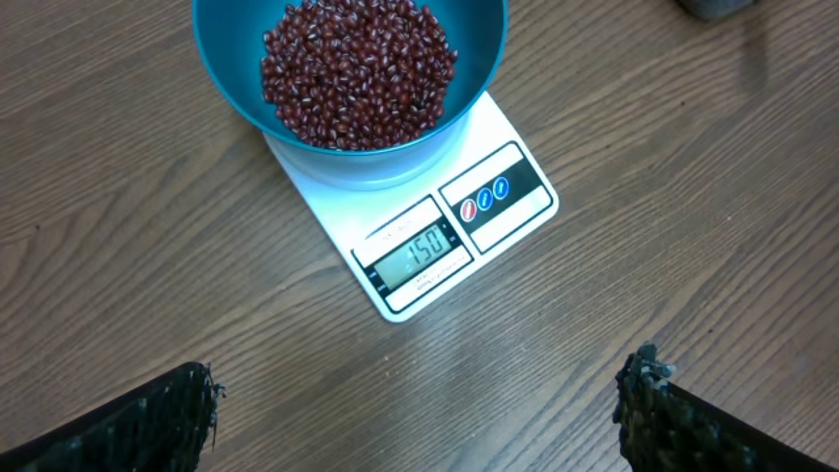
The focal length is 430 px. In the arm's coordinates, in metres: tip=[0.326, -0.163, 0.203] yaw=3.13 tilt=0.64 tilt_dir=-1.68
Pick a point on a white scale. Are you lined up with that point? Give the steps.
White scale: at (424, 209)
Spot straight below the gripper: (399, 338)
Gap right in the image ≈ 0.015 m
Gap up in the image ≈ 0.088 m
Image right, in the arm's axes = (cos(yaw), sin(yaw)) = (cos(3.13), sin(3.13)) = (-1.000, 0.012)
Image up, in the arm's axes = (-sin(yaw), cos(yaw)) = (-0.012, -1.000)
Move = gap right × image right + gap up × image up = 0.015 × (-1.000, 0.012) + 0.088 × (-0.012, -1.000) = (-0.016, -0.088) m
New position = tip + move = (0.326, -0.163) + (-0.016, -0.088) = (0.310, -0.251) m
Distance to move = √((-0.016)² + (-0.088)²) = 0.089 m
Lined up (within 0.02 m)? 0.089 ≥ 0.02, so no
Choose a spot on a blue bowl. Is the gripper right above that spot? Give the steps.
Blue bowl: at (231, 24)
Spot straight below the gripper: (399, 338)
Gap right in the image ≈ -0.102 m
Gap up in the image ≈ 0.180 m
Image right, in the arm's axes = (cos(yaw), sin(yaw)) = (cos(3.13), sin(3.13)) = (-1.000, 0.012)
Image up, in the arm's axes = (-sin(yaw), cos(yaw)) = (-0.012, -1.000)
Move = gap right × image right + gap up × image up = -0.102 × (-1.000, 0.012) + 0.180 × (-0.012, -1.000) = (0.100, -0.181) m
New position = tip + move = (0.326, -0.163) + (0.100, -0.181) = (0.426, -0.344) m
Distance to move = √(0.100² + (-0.181)²) = 0.207 m
Lined up (within 0.02 m)? 0.207 ≥ 0.02, so no
